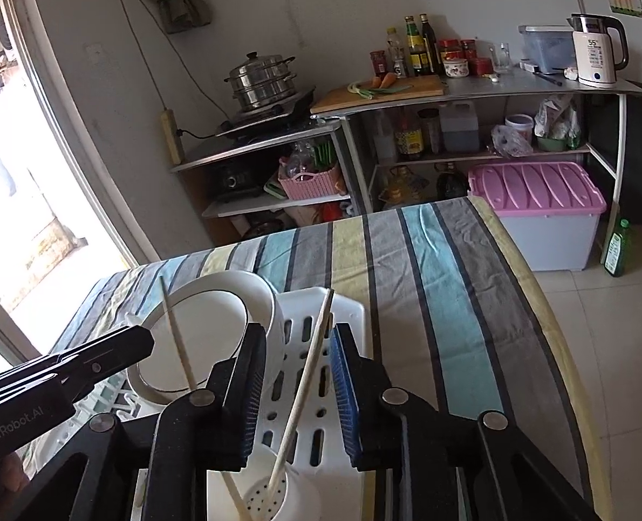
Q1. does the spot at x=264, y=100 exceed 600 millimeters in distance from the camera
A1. Yes.

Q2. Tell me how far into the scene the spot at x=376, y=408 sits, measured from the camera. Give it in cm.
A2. 7.9 centimeters.

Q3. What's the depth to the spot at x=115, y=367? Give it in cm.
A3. 13.9 centimeters.

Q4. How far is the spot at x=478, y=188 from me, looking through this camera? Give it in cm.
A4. 114.4 centimeters.

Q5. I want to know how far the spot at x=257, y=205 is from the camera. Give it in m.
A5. 1.310 meters.

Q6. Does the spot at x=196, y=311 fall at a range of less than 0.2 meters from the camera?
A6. No.

